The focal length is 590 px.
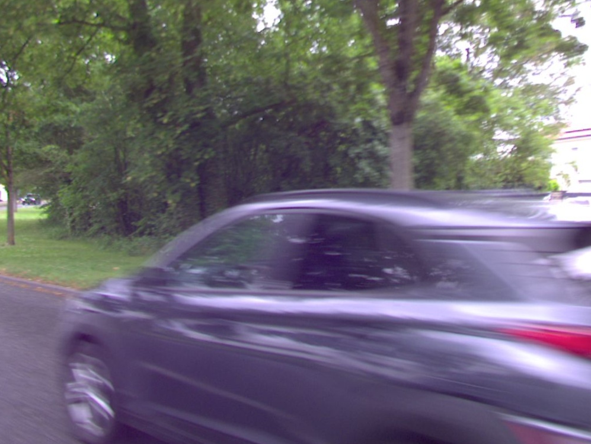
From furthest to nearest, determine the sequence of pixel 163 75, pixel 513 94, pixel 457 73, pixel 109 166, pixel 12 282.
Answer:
pixel 109 166 > pixel 513 94 > pixel 163 75 > pixel 12 282 > pixel 457 73

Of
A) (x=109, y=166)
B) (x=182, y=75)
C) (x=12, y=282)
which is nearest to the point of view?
(x=12, y=282)

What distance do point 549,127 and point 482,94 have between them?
3503 mm

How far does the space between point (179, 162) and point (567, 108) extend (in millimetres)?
13073

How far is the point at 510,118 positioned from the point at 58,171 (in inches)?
738

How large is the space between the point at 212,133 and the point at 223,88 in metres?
2.91

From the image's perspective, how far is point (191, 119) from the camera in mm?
13685

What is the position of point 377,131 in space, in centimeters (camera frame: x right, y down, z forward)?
(204, -219, 1448)

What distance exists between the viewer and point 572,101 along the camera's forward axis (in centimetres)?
1931

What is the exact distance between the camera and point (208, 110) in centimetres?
1475

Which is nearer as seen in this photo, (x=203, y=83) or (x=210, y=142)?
(x=210, y=142)

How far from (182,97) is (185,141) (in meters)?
0.96

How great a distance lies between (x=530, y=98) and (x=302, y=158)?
5.97 metres

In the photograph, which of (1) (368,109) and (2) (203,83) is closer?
(1) (368,109)

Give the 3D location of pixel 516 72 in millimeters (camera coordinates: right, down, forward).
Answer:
(8248, -5407, 21225)

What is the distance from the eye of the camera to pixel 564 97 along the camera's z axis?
19.2 meters

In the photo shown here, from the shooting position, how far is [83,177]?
22311 millimetres

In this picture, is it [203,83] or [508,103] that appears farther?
[203,83]

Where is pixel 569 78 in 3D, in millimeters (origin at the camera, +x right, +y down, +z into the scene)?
(9612, -4898, 19770)

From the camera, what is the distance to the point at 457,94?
39.2 ft

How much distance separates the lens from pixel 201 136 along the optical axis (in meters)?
13.7

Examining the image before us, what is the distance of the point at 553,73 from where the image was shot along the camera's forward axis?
21876 mm

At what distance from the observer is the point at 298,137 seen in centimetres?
1479
